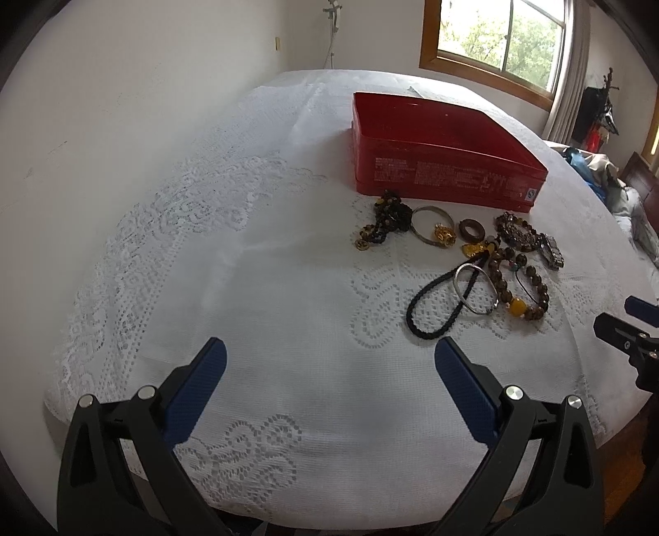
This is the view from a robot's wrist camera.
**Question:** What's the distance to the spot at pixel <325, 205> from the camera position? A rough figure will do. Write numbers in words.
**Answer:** Two hundred sixty millimetres

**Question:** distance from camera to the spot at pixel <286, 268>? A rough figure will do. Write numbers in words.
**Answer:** Two hundred eleven millimetres

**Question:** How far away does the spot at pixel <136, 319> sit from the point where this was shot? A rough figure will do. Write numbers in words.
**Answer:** One hundred seventy-eight millimetres

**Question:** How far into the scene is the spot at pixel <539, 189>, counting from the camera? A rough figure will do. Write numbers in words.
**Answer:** Two hundred thirty millimetres

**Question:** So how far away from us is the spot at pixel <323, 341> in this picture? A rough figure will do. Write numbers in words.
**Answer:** One hundred seventy-one millimetres

